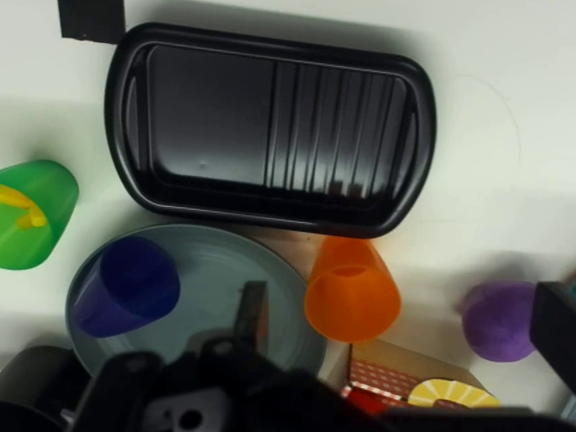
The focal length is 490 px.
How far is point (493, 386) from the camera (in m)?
0.542
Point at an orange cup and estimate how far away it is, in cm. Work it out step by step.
Position in the image: (351, 295)
Endpoints: (346, 342), (363, 240)
Size in pixels = sqrt((363 - 346)^2 + (342 - 240)^2) = 103 px
Real size: about 9.0 cm
Distance = focal length * real size / size in pixels = 490 * 9.0 / 103 = 42.8 cm
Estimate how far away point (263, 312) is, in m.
0.138
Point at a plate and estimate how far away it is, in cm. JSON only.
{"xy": [213, 266], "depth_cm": 47.4}
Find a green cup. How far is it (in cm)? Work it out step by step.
Position in the image: (13, 213)
Endpoints: (2, 169), (34, 266)
Size in pixels = sqrt((34 - 2)^2 + (266 - 169)^2) = 102 px
Real size: about 8.0 cm
Distance = focal length * real size / size in pixels = 490 * 8.0 / 102 = 38.4 cm
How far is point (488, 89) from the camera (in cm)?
38.7
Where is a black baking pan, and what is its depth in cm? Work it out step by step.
Position in the image: (268, 127)
Endpoints: (104, 110), (433, 155)
Size in pixels = sqrt((433 - 104)^2 + (155 - 110)^2) = 332 px
Real size: about 25.6 cm
Distance = focal length * real size / size in pixels = 490 * 25.6 / 332 = 37.8 cm
